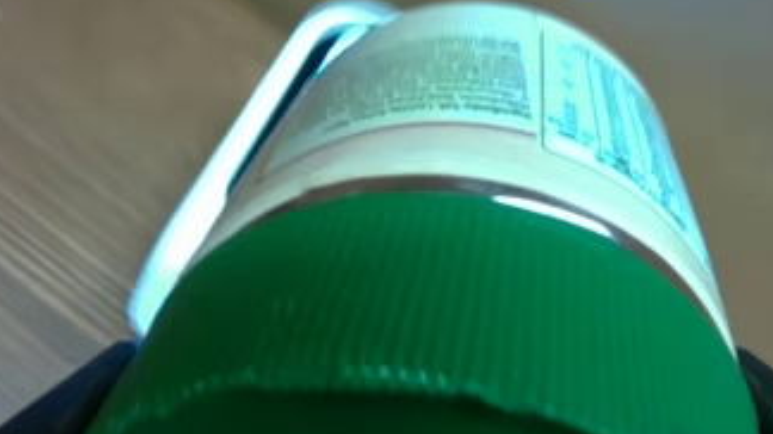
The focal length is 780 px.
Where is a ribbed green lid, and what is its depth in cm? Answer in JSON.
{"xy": [428, 368], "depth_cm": 5.5}
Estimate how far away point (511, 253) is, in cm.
6.6
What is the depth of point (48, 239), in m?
0.28
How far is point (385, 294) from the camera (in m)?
0.06
